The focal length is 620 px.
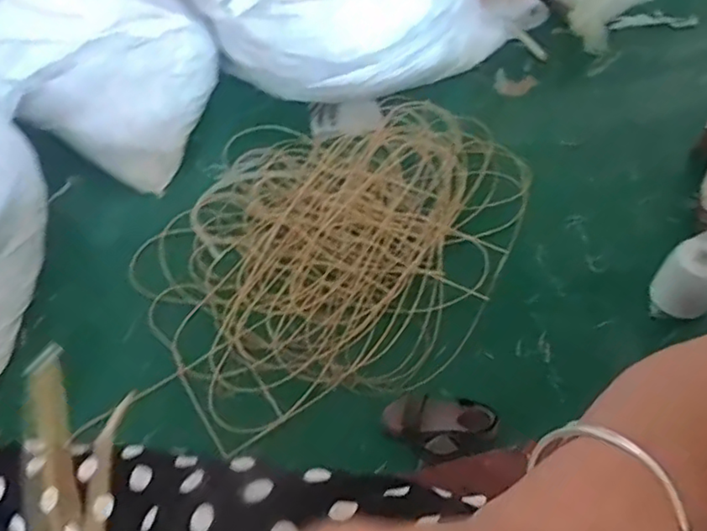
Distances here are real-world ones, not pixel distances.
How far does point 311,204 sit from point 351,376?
19.02 inches

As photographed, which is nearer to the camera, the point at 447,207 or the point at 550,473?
the point at 550,473

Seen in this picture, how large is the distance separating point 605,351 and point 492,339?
27.9cm

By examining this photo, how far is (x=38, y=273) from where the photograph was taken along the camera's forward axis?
1633mm

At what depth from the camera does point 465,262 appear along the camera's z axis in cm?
149.9

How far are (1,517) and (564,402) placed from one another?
1135 millimetres

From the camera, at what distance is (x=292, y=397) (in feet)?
4.50

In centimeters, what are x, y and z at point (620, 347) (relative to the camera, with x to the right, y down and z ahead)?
(62.8, 19.2, 145.2)

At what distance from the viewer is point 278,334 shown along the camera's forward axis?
1.43 meters

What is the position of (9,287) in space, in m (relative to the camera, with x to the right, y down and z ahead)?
(-0.889, 0.058, 1.598)

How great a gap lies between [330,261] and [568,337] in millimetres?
598

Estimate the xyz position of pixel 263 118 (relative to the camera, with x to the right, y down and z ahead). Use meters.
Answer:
(-0.283, -0.463, 1.940)

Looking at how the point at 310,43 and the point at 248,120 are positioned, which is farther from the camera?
the point at 248,120

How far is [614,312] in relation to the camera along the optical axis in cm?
147.2

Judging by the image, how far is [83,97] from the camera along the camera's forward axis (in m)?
1.79

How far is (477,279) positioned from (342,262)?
0.33 m

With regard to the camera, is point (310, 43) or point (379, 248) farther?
point (310, 43)

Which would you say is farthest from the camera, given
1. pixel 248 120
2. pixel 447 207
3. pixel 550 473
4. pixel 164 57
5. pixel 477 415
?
pixel 248 120

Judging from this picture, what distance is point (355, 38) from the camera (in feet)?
5.64

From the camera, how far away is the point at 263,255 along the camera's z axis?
1531 millimetres

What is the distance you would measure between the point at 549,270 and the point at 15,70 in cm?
151.5

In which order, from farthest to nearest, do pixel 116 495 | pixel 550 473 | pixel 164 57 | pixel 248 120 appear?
pixel 248 120 → pixel 164 57 → pixel 116 495 → pixel 550 473

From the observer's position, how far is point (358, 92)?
6.117 feet
